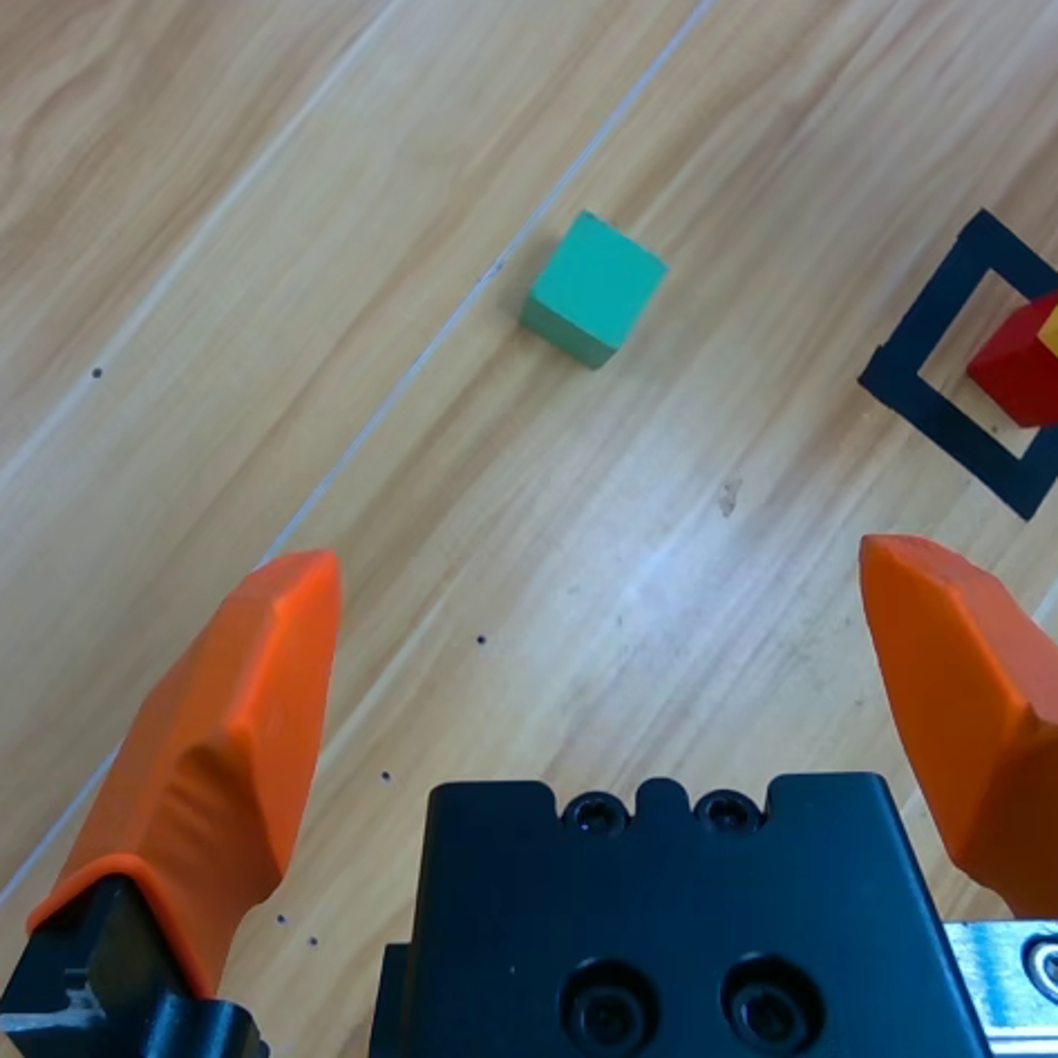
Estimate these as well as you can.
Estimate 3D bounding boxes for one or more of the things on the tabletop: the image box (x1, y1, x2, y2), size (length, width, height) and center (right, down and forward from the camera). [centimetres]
- green cube: [521, 212, 669, 369]; [4.5, 3.9, 4.1]; [2.3, -9.1, 35.3] cm

